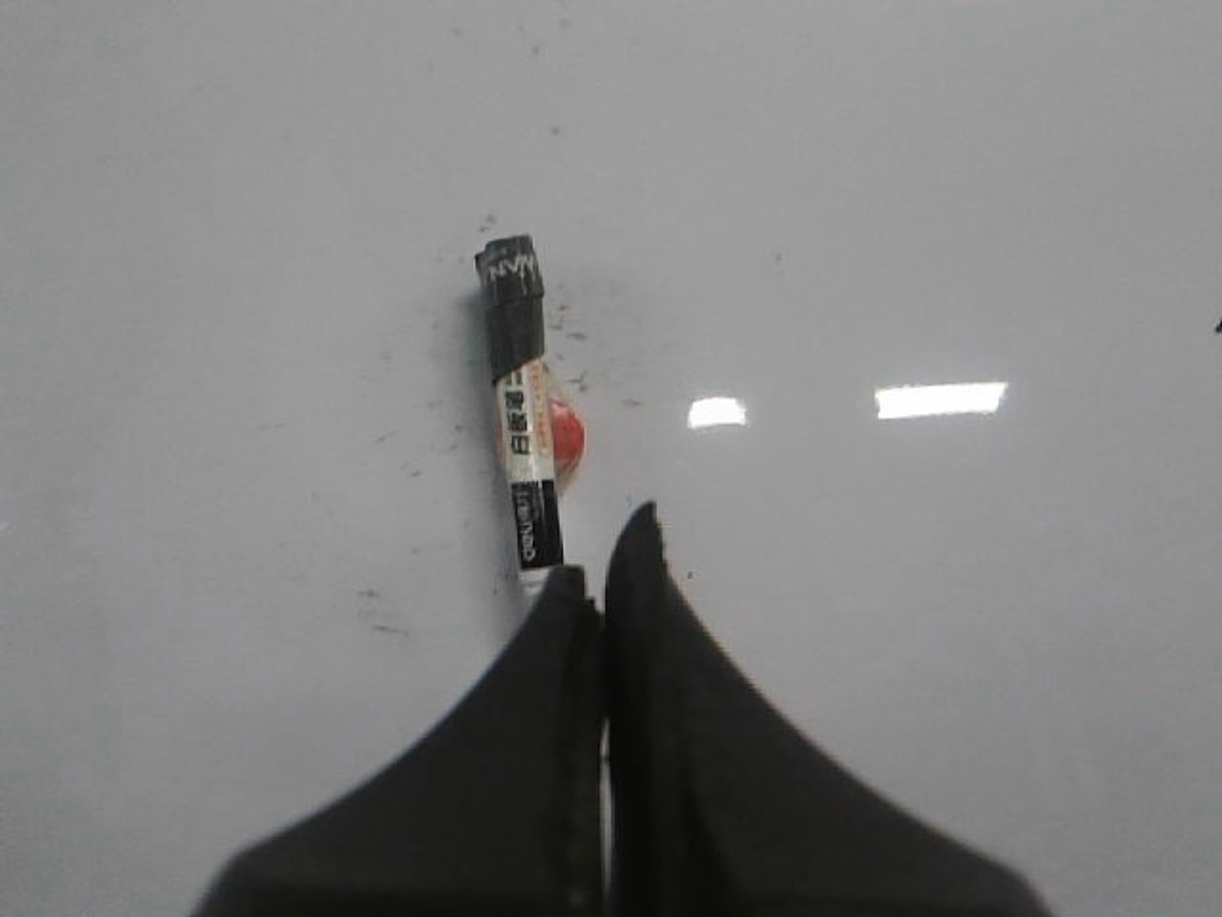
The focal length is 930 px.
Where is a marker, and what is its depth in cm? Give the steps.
Pixel: (506, 266)
Edge pixels: (499, 417), (548, 410)
Size in pixels = √((548 - 499)² + (417 - 410)²) = 49 px
Physical size ≈ 1.6 cm
Distance from the camera = focal length × physical size / size in pixels = 930 × 1.6 / 49 = 30.4 cm
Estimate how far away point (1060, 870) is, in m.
0.312
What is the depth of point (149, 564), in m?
0.322
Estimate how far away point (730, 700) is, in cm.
8.6
